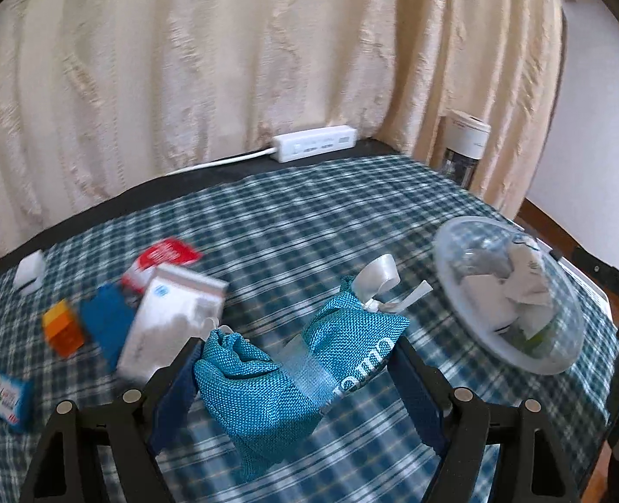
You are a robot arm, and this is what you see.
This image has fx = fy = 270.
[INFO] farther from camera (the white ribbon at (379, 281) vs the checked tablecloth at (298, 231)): the checked tablecloth
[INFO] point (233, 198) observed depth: 36.5 cm
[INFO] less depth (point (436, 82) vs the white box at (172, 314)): the white box at (172, 314)
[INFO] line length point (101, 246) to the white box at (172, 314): 20.5 cm
